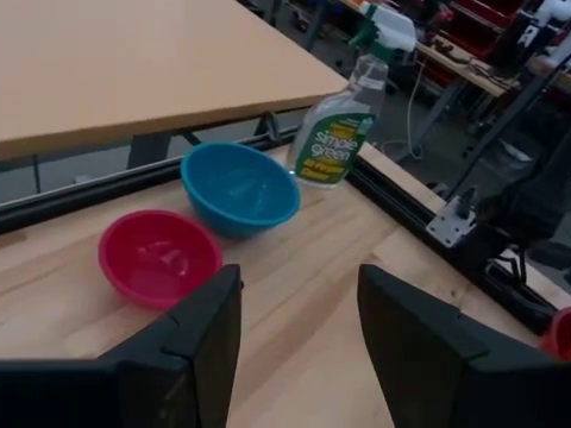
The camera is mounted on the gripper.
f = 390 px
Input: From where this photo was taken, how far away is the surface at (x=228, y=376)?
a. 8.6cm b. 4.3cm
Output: a.
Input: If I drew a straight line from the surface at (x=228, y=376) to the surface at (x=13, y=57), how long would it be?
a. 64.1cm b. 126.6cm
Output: a.
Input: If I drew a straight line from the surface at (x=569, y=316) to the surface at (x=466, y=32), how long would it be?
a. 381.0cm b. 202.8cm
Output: a.
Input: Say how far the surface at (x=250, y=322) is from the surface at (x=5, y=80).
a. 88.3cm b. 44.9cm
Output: b.
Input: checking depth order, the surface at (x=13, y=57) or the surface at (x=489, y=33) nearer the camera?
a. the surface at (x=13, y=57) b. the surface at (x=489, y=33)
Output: a.
